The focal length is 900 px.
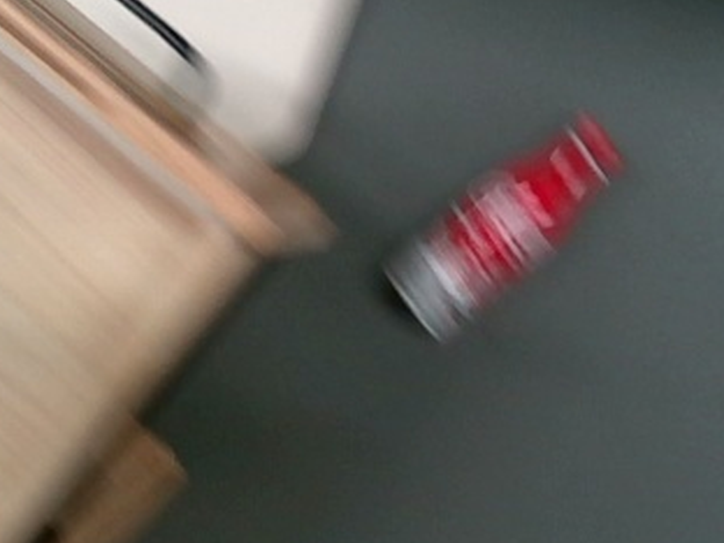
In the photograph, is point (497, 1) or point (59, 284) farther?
point (497, 1)

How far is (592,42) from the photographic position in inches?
25.59

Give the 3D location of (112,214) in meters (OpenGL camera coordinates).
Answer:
(-0.115, 0.026, -0.423)

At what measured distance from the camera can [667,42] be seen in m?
0.64

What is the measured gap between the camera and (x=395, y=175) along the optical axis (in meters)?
0.68

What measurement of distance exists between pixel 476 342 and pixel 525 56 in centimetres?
21.9

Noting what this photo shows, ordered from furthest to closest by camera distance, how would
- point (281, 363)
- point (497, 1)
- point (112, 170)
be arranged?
point (281, 363)
point (497, 1)
point (112, 170)

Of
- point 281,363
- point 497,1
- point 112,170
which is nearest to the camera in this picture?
point 112,170

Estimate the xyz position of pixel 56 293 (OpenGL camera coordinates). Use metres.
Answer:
(-0.143, -0.010, -0.432)

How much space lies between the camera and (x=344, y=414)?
709 mm

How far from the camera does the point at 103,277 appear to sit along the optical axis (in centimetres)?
42.6

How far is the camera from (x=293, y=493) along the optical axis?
723 mm

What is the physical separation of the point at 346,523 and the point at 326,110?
32.8 centimetres

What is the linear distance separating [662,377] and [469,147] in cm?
23.0

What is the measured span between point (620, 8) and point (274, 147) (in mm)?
279

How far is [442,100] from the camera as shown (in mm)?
673

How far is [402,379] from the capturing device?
0.70 meters

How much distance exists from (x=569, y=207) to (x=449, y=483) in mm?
243

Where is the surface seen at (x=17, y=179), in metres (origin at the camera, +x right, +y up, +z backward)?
(-0.161, 0.043, -0.431)

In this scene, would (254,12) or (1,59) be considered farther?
(254,12)

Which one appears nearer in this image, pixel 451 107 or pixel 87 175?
pixel 87 175

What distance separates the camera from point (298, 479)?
2.364ft

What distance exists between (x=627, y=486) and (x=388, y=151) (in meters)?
0.32
